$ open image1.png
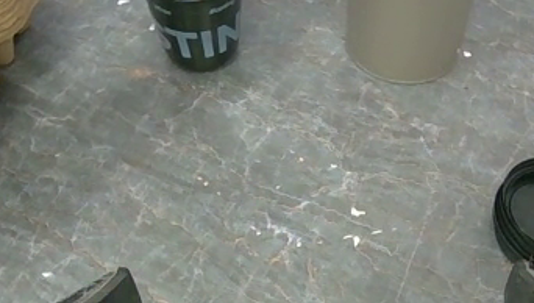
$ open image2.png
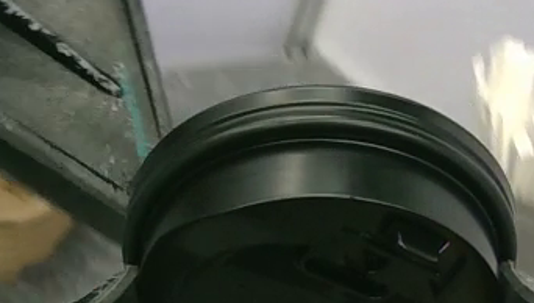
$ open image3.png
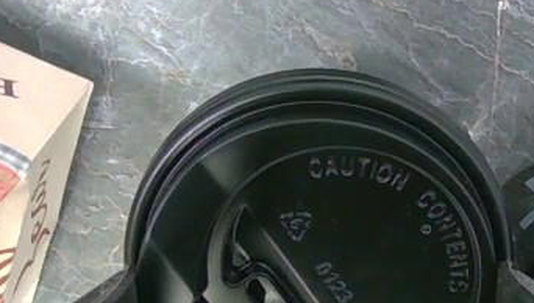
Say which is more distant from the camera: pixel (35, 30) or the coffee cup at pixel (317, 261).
It would be pixel (35, 30).
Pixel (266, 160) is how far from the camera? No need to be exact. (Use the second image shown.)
Looks like 13 cm.
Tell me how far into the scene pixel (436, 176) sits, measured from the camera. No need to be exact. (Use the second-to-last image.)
Its depth is about 13 cm.
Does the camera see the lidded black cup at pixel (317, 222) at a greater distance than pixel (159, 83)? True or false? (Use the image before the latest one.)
false
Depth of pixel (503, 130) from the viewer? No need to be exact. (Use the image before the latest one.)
That's 48 cm.
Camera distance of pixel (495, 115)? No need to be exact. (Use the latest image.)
Depth: 23 cm.
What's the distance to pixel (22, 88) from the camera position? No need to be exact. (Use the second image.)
The depth is 16 cm.
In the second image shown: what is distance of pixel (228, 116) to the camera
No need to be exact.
Maybe 13 cm.
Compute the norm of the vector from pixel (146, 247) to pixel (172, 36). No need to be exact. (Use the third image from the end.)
Straight line: 18 cm.
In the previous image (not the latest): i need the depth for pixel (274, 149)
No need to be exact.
Estimated at 13 cm.
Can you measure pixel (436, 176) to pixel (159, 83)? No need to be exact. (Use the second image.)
It's about 8 cm.
